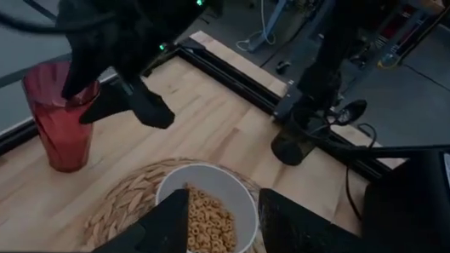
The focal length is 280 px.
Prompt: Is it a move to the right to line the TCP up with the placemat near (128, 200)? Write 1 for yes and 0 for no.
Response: 0

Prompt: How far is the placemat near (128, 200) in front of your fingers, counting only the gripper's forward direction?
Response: 28.7cm

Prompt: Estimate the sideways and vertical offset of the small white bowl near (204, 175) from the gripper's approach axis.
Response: left: 1.0cm / down: 12.5cm

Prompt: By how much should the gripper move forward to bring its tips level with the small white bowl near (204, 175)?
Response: 30.7cm

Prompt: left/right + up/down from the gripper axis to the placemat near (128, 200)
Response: left: 12.9cm / down: 15.9cm

